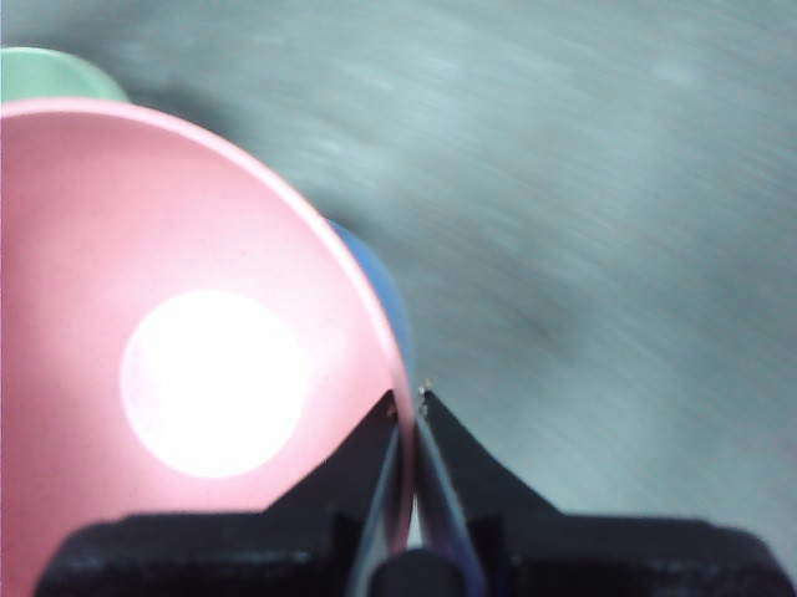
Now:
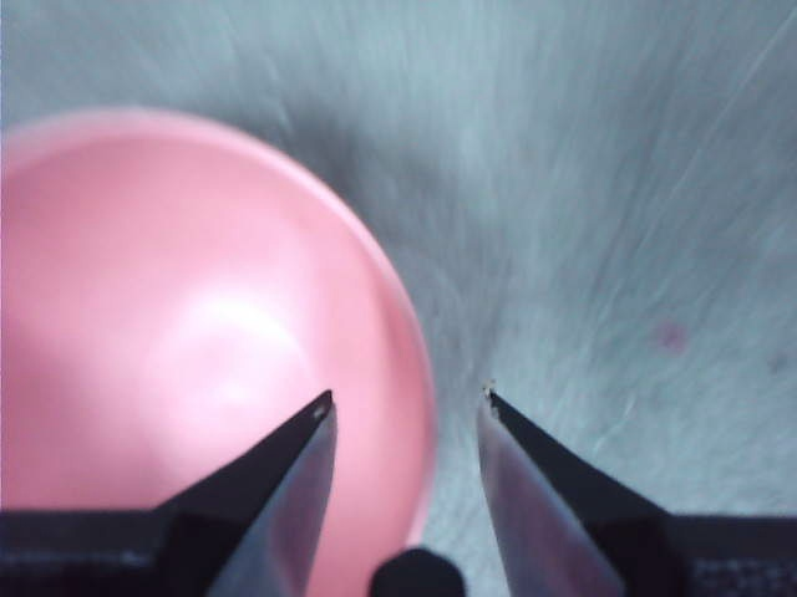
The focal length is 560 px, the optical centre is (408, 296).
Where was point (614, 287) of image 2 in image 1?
[753, 399]
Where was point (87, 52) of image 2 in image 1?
[450, 145]
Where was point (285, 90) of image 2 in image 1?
[570, 207]
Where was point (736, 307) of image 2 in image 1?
out of view
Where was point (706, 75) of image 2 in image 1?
out of view
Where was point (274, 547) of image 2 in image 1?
on the gripper
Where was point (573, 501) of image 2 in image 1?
on the gripper
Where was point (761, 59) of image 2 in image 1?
out of view
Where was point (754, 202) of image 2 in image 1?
out of view
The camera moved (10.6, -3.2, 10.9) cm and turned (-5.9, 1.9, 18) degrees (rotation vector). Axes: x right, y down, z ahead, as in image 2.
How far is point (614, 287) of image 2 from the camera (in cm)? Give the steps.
In image 1: (753, 399)
Lens distortion: small
With the camera's turn undone = (753, 399) rotated by (5.9, -1.9, -18) degrees = (733, 234)
Shift in x = 733 - 614 = 119 px
Pixels from centre = 733 - 408 = 325 px
Depth = (focal length * move right - pixels from centre * move ahead) / shift = (560 * 10.6 - 325 * 10.9) / 119 = (5936 - 3542.5) / 119 = 2393.5 / 119 = 20.1 cm
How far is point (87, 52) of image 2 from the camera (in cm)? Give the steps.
In image 1: (450, 145)
Lens distortion: small
With the camera's turn undone = (450, 145) rotated by (5.9, -1.9, -18) degrees = (373, 79)
Shift in x = 373 - 87 = 286 px
Pixels from centre = 373 - 408 = -35 px
Depth = (focal length * move right - pixels from centre * move ahead) / shift = (560 * 10.6 - (-35) * 10.9) / 286 = (5936 - (-381.5)) / 286 = 6317.5 / 286 = 22.1 cm
